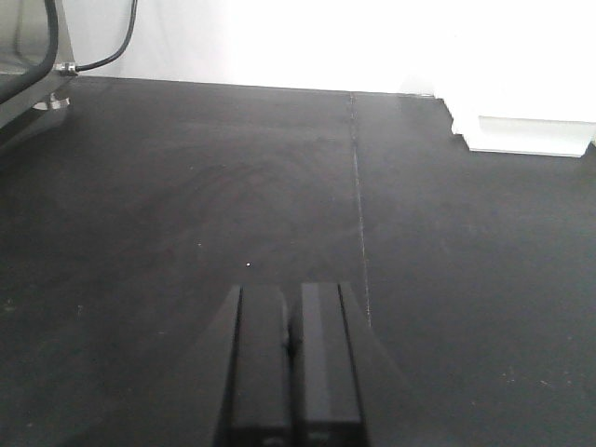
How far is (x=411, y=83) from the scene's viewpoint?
2.364ft

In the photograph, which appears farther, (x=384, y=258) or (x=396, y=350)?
(x=384, y=258)

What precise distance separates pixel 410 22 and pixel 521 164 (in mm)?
281

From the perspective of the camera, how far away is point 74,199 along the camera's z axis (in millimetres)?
439

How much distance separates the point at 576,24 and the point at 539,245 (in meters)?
0.436

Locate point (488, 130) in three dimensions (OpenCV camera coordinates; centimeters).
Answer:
(23.1, -8.4, 52.7)

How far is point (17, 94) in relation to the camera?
0.542 metres

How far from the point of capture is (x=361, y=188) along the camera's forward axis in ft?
1.549

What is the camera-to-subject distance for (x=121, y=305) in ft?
1.061

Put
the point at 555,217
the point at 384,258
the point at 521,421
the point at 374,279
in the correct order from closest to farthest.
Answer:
the point at 521,421 < the point at 374,279 < the point at 384,258 < the point at 555,217

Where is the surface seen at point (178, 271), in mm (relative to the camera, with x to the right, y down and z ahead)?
(-85, 53, 356)

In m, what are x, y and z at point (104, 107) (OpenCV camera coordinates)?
(-0.256, -0.135, 0.644)

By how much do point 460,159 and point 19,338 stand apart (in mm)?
463

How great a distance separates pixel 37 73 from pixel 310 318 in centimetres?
61.1

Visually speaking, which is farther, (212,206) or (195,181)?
(195,181)

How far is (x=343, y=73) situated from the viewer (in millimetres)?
722

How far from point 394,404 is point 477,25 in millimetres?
709

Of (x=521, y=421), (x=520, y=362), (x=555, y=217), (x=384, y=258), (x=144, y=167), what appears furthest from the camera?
(x=144, y=167)

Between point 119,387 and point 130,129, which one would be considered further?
point 130,129

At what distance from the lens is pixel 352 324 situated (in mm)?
94

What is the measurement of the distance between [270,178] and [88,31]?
1.448ft

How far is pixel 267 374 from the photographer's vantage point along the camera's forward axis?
0.081 meters

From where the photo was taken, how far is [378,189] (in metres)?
0.471
